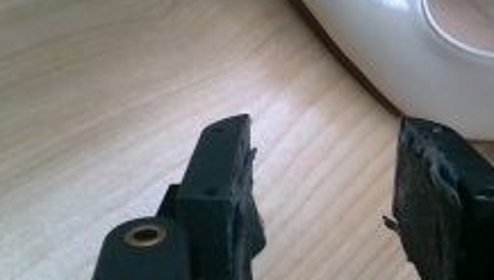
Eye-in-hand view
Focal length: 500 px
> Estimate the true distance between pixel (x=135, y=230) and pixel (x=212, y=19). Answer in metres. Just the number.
0.130
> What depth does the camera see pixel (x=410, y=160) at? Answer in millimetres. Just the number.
99
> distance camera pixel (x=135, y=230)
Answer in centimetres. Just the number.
7.4
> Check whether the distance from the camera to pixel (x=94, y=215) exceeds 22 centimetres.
No.
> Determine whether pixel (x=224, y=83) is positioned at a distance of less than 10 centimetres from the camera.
No.
